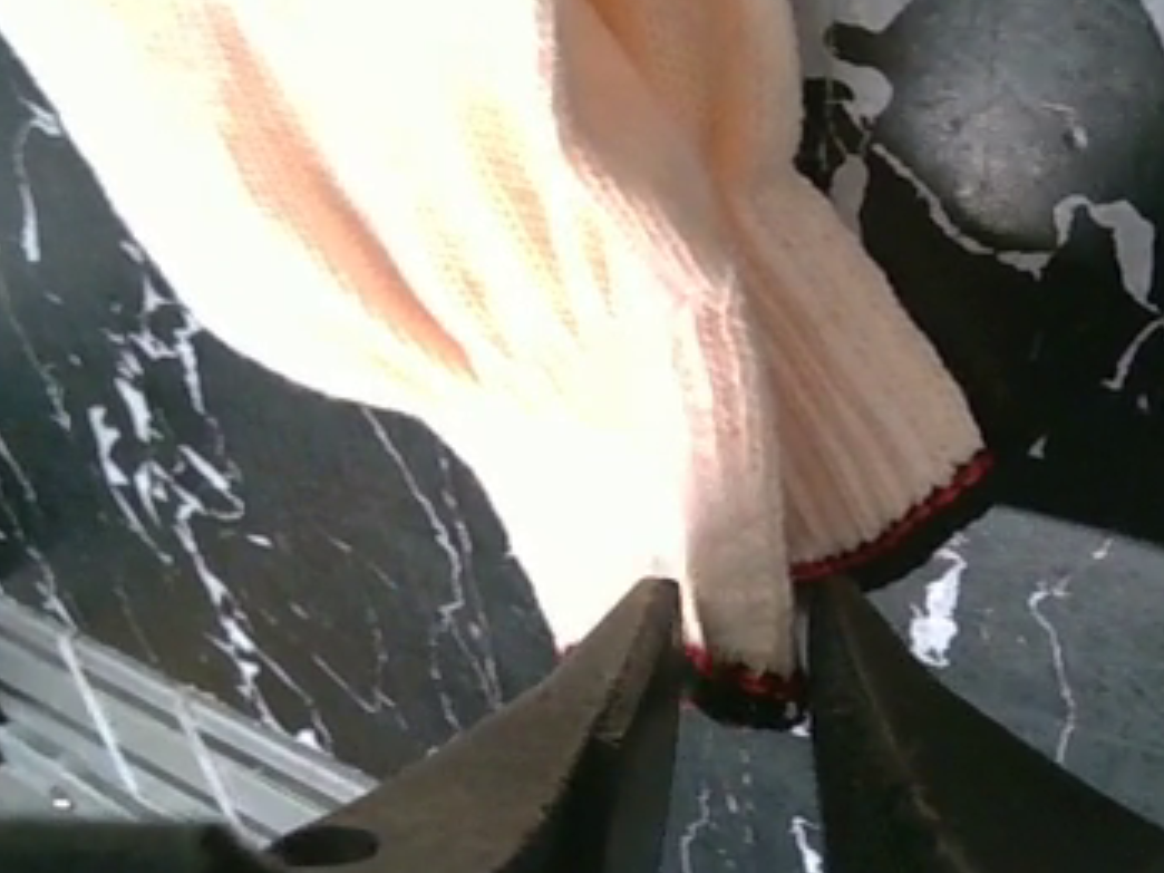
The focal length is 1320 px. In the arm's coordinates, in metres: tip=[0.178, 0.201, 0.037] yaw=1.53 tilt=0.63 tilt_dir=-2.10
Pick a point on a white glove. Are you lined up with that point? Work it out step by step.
White glove: pixel (369, 58)
Going straight down, the gripper lands at: (746, 608)
Error right in the picture ≈ -0.053 m
Error up in the picture ≈ 0.053 m
Picture right, in the arm's axes = (cos(yaw), sin(yaw)) = (cos(1.53), sin(1.53)) = (0.041, 0.999)
Picture up, in the arm's axes = (-sin(yaw), cos(yaw)) = (-0.999, 0.041)
Move = error right · picture right + error up · picture up = -0.053 · (0.041, 0.999) + 0.053 · (-0.999, 0.041) = (-0.055, -0.051) m
New position = tip + move = (0.178, 0.201) + (-0.055, -0.051) = (0.123, 0.150) m
Length of the move = √((-0.055)² + (-0.051)²) = 0.075 m
Lined up (within 0.02 m)? 0.075 ≥ 0.02, so no
